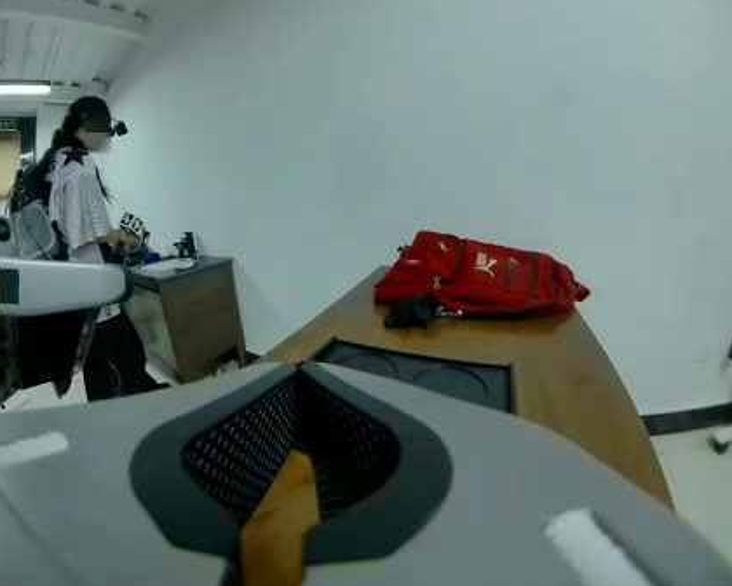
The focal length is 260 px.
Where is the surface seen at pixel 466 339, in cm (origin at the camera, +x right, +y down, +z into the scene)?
(19.3, 9.1, 52.0)

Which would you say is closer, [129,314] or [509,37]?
[509,37]

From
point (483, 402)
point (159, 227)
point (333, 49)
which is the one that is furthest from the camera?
point (159, 227)

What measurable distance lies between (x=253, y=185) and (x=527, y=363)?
1.28 metres

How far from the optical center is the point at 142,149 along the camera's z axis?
1462mm

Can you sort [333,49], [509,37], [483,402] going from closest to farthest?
1. [483,402]
2. [509,37]
3. [333,49]

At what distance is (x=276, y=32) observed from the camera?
0.80 meters

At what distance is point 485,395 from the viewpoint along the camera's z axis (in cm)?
27.6

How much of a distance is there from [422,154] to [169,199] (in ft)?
5.74

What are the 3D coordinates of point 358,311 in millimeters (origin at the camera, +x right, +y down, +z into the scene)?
(-19, 47, 678)

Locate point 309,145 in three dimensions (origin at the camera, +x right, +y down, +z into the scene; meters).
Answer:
(-0.221, -0.619, 0.979)

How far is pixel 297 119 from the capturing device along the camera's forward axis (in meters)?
0.95

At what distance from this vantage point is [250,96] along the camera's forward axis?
0.98 m

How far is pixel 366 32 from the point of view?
717 millimetres

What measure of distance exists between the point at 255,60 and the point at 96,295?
1.43 meters

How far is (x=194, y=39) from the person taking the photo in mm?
937

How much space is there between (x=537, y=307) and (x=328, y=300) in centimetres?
86.9

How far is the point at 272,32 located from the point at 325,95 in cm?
48.5

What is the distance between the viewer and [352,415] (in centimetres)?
8.6

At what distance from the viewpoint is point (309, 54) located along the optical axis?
81.6 centimetres

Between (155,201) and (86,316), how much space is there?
218.6 centimetres

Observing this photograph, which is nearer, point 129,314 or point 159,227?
point 129,314

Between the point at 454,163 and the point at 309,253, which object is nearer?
the point at 454,163
